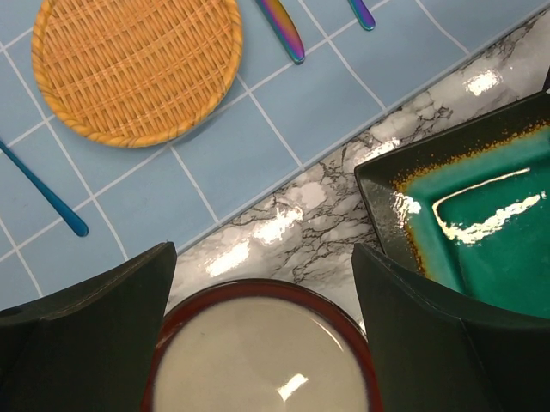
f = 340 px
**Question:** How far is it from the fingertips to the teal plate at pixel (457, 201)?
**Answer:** 17 cm

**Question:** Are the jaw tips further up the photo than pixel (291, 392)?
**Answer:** yes

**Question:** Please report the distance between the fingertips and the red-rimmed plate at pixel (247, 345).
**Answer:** 15 cm

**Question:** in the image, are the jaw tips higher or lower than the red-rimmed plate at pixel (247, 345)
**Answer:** higher

